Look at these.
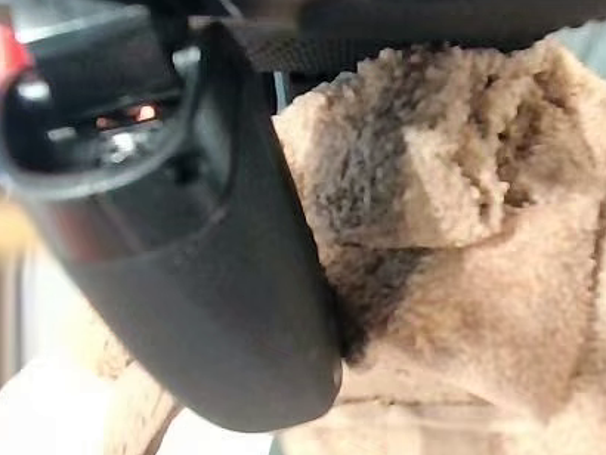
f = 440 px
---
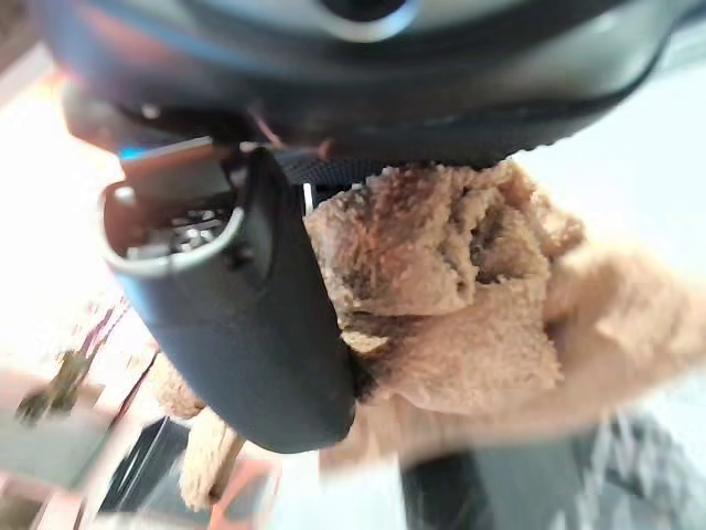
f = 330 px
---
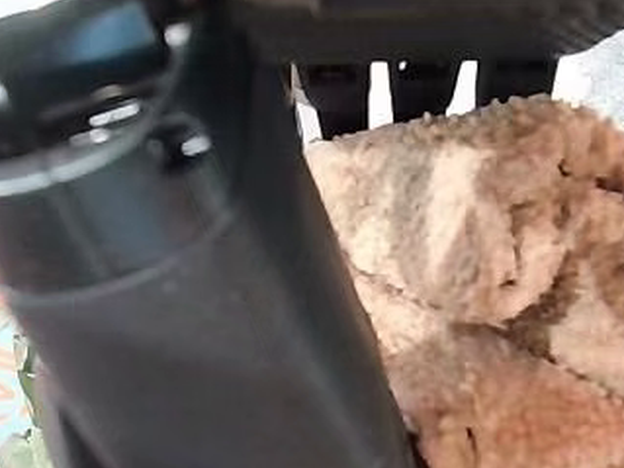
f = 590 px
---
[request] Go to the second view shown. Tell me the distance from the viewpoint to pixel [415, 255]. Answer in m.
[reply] ~0.073 meters
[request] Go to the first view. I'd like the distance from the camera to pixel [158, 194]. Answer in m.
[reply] ~0.056 meters
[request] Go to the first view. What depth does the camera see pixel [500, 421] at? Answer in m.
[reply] ~0.099 meters
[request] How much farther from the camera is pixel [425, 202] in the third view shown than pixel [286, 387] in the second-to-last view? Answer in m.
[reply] 0.039 meters
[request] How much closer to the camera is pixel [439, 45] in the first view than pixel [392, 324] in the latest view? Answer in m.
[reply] 0.049 meters
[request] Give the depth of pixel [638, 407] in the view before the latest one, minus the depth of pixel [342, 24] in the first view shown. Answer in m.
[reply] 0.025 meters
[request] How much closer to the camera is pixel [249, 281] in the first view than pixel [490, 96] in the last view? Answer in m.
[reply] 0.055 meters
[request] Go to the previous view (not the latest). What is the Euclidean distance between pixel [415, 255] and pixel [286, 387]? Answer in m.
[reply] ~0.040 meters
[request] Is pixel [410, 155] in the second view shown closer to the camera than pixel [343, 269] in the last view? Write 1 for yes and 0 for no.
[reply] 1
